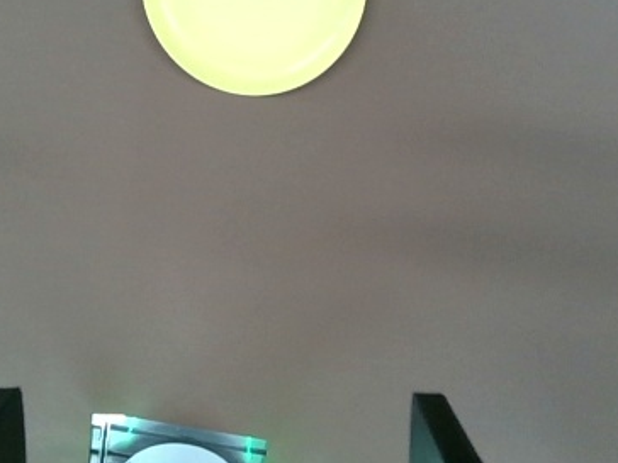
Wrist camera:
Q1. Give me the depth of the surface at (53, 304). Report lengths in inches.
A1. 26.0 inches from the camera.

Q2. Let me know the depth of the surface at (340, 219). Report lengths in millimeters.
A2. It's about 626 millimeters away.

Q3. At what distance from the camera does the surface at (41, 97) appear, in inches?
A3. Looks like 22.4 inches.

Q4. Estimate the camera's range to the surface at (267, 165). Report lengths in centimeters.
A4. Looks like 60.1 centimeters.

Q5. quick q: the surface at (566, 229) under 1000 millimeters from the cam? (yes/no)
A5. yes

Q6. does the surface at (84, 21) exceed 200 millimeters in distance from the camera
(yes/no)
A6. yes

